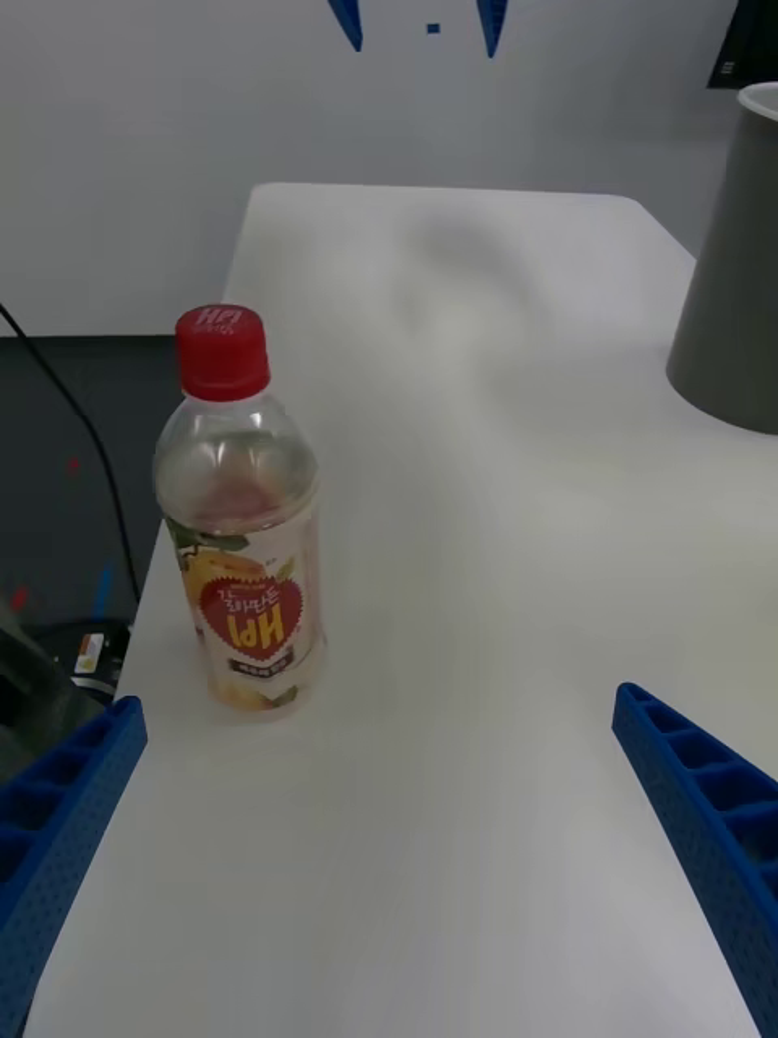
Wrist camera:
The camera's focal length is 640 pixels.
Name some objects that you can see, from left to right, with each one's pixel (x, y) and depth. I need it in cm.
- plastic bottle with red cap: [235, 480]; 23.4 cm
- gray bin: [723, 359]; 54.6 cm

